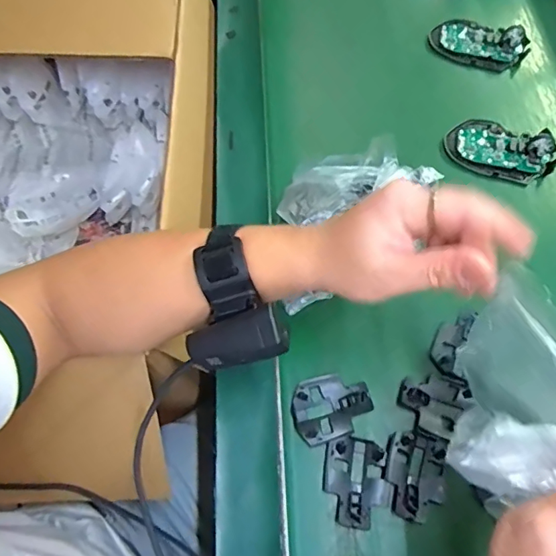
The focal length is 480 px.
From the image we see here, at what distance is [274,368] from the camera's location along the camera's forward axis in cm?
41.4

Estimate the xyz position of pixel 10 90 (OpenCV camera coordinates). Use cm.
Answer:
(-32.2, -22.6, 57.3)

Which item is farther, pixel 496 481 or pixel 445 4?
pixel 445 4

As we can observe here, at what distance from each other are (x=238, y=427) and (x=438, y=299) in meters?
0.209

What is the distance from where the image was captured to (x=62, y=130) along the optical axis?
0.617 m

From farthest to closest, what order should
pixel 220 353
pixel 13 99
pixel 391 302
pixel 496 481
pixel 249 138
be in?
pixel 13 99 → pixel 249 138 → pixel 391 302 → pixel 220 353 → pixel 496 481

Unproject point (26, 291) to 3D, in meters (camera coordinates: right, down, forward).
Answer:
(-0.175, 0.009, 0.332)

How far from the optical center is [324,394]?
41.1cm

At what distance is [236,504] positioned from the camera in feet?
1.252

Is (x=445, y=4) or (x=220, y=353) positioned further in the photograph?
(x=445, y=4)

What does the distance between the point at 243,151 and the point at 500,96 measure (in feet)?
1.013

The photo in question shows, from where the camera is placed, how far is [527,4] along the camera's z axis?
0.624m

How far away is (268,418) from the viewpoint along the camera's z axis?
15.97 inches

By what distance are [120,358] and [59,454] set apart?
13.9 centimetres

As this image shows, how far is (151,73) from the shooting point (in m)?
0.590

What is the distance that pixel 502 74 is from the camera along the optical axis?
1.875 feet

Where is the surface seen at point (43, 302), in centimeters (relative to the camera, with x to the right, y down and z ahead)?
(-16.3, 1.7, 33.1)

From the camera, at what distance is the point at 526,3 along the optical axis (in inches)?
24.57

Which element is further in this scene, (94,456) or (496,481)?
(94,456)

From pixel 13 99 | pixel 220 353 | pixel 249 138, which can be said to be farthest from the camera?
pixel 13 99

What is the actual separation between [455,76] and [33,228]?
532 mm

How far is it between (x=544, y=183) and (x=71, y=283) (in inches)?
18.73

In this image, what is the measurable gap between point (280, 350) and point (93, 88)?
0.418 meters
